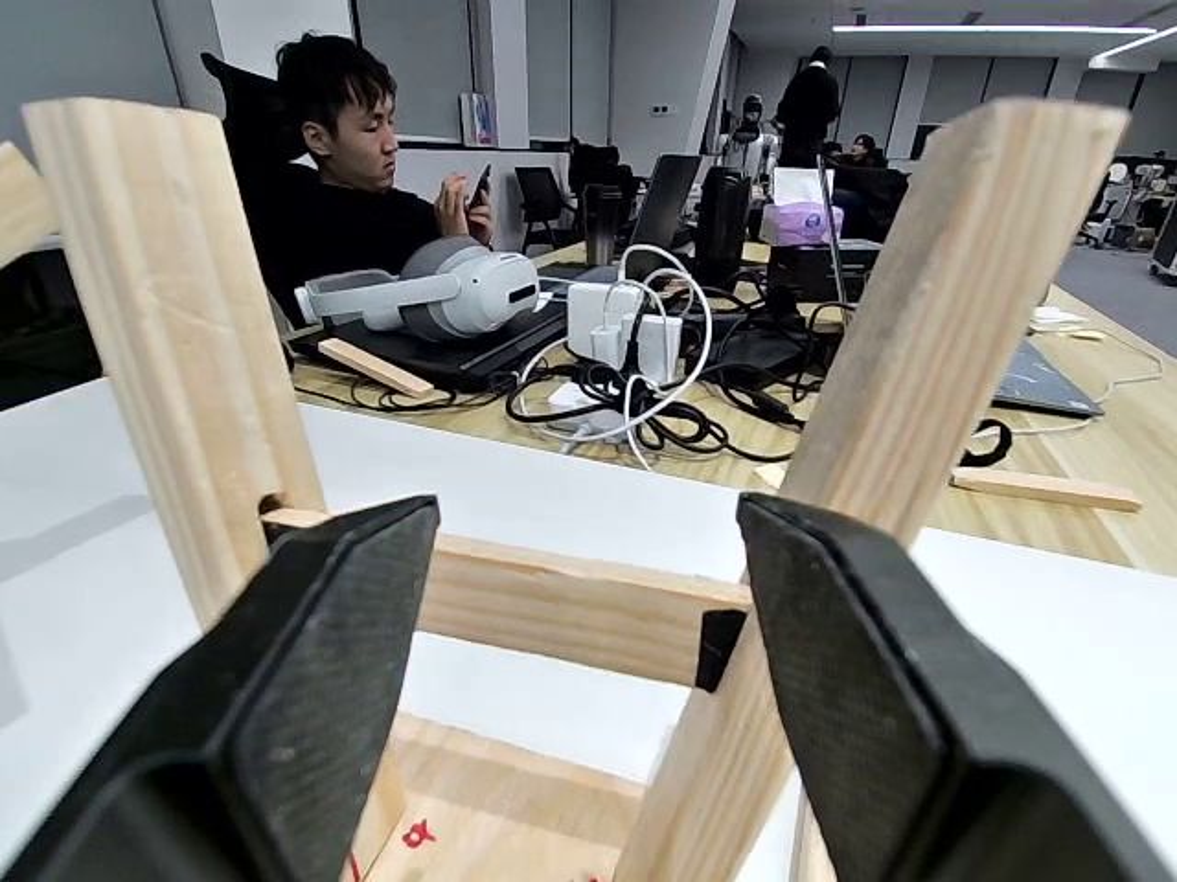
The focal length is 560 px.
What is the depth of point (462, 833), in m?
0.190
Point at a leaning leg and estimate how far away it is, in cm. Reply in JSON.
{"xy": [911, 350], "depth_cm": 9.1}
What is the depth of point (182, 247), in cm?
12.9
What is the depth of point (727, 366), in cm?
61.7
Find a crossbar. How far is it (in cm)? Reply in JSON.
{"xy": [554, 603], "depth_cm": 13.5}
